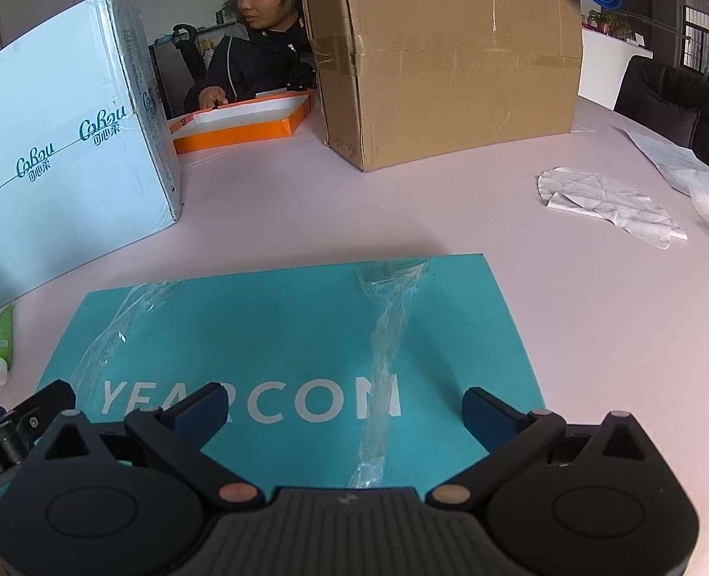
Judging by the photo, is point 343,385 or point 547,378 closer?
point 343,385

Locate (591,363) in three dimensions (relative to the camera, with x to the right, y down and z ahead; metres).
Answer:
(0.145, 0.045, 0.184)

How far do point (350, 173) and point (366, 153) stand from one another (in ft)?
0.104

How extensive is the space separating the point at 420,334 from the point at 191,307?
133mm

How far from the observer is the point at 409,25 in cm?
28.8

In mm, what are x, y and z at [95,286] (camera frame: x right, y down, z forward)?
(-249, -3, 287)

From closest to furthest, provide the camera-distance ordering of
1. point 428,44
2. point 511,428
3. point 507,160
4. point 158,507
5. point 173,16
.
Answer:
1. point 158,507
2. point 511,428
3. point 428,44
4. point 507,160
5. point 173,16

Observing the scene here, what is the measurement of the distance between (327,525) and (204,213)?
36.6 centimetres

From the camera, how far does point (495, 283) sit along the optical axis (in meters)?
0.197

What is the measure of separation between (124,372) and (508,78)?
49.0cm

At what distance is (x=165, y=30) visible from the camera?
238.7cm

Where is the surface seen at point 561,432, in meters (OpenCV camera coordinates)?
(0.051, 0.035, 0.074)

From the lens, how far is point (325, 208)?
33.7 cm

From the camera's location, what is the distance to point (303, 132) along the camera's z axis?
517 millimetres

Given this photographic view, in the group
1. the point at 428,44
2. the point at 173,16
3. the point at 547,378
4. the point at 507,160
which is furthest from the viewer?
the point at 173,16

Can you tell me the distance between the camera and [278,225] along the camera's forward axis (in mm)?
322

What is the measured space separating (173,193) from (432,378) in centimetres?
32.2

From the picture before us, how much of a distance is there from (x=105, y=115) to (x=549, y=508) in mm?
377

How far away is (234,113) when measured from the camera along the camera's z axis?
64.3 centimetres

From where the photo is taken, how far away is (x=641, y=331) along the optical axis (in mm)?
194

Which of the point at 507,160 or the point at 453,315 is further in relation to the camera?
the point at 507,160

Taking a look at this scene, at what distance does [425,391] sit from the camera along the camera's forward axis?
0.152 metres

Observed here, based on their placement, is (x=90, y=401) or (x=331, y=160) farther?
(x=331, y=160)
